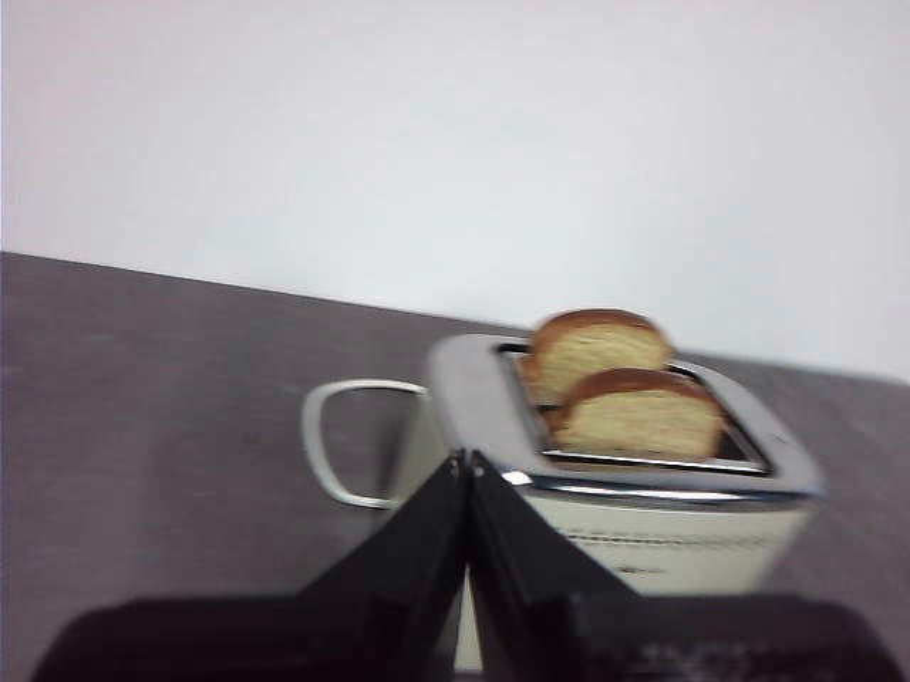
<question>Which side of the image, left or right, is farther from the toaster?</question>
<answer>left</answer>
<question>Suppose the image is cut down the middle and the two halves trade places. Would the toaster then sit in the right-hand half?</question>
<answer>no</answer>
